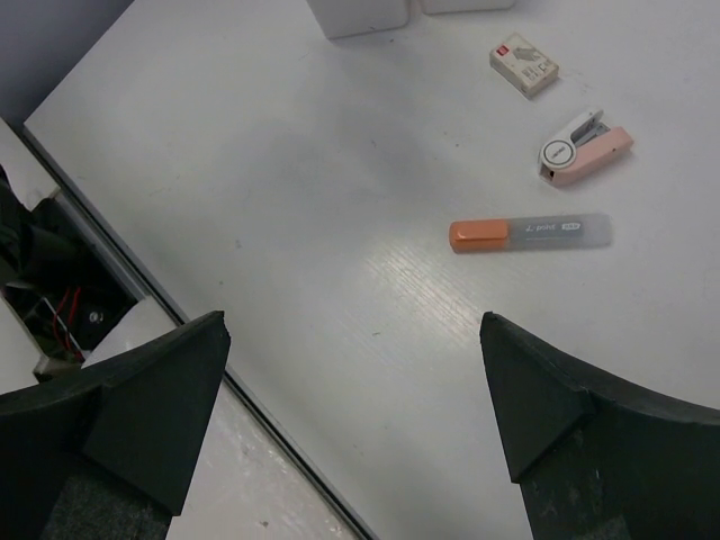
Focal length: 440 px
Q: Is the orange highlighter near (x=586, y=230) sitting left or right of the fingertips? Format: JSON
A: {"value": "right"}
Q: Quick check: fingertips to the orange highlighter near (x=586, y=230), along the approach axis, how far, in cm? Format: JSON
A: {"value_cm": 15.2}
